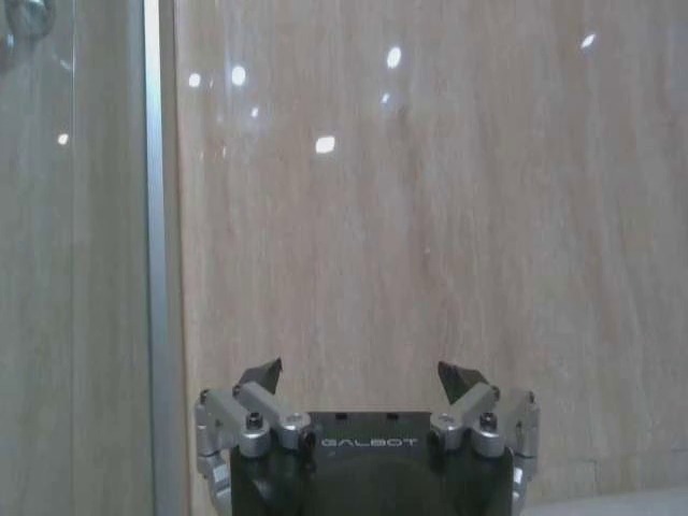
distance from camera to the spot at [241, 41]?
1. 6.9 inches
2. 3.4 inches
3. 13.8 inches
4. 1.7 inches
3.
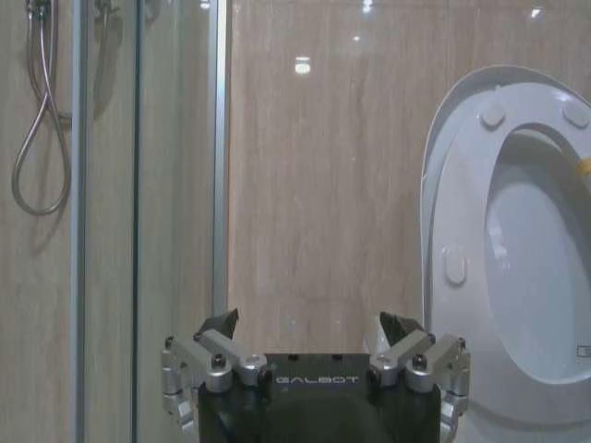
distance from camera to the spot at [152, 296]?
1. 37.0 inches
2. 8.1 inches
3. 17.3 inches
3.
